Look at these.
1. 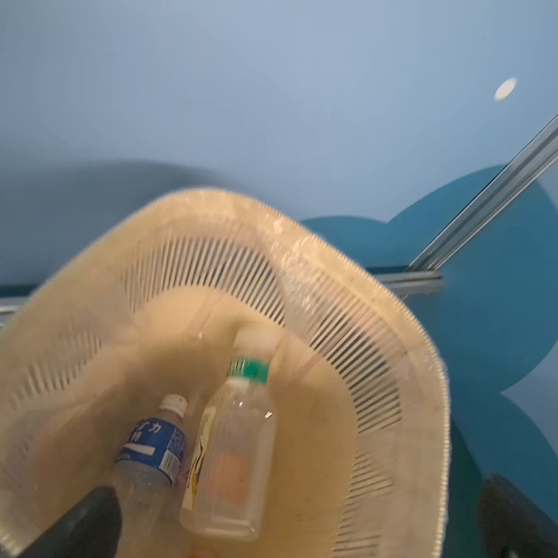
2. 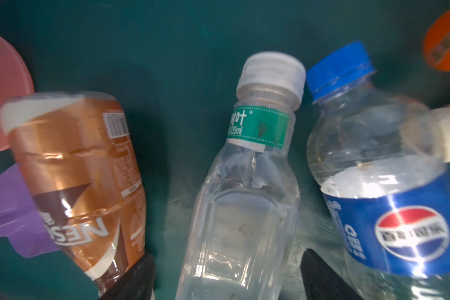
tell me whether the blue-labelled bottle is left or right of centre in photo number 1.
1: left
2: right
1
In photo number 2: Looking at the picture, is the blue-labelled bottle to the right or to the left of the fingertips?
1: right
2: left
1
